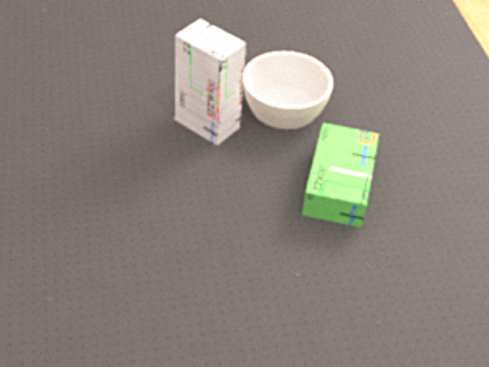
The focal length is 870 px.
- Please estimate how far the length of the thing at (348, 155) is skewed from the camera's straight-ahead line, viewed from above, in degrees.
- 10°
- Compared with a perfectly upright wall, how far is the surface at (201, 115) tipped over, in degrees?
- 0°
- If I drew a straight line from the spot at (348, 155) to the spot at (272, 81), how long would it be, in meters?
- 0.17 m
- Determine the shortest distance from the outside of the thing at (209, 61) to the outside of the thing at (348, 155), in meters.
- 0.09 m
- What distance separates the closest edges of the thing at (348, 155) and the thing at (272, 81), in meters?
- 0.02 m
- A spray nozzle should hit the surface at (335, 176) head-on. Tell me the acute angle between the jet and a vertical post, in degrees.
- 0°
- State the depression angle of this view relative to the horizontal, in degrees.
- 46°
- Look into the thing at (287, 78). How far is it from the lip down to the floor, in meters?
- 0.04 m
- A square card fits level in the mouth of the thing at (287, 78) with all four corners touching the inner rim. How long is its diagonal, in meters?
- 0.09 m
